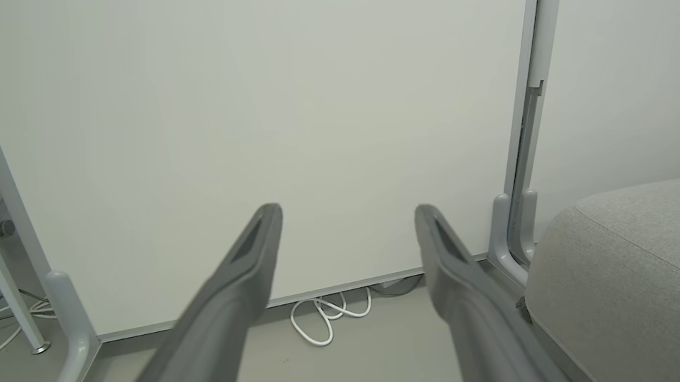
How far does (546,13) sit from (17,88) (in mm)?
965

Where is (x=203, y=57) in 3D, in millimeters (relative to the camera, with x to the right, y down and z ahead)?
(-227, -225, 594)

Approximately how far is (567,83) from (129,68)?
2.869ft

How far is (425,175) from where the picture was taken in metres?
0.767

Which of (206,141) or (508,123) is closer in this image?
(206,141)

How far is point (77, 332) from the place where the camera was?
2.339ft

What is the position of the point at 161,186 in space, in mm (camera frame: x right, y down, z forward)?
(-327, -9, 659)

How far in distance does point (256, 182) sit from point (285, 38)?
272 millimetres

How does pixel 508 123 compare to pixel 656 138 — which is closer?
pixel 508 123

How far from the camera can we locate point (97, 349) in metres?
0.733

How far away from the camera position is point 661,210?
18.53 inches

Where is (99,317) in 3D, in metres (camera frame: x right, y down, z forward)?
(-0.494, 0.261, 0.733)

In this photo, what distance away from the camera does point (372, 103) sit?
26.84 inches

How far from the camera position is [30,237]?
0.645m

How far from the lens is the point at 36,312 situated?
941 millimetres

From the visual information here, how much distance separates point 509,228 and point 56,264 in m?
1.006

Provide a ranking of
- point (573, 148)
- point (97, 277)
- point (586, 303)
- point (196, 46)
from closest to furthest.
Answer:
point (586, 303) < point (196, 46) < point (97, 277) < point (573, 148)

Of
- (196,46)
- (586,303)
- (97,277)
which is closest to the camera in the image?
(586,303)

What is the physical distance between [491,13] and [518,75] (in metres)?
0.145

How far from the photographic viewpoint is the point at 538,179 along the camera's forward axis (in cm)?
84.2

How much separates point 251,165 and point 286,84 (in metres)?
0.165

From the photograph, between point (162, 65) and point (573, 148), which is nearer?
point (162, 65)

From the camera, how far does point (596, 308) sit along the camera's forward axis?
0.478 m
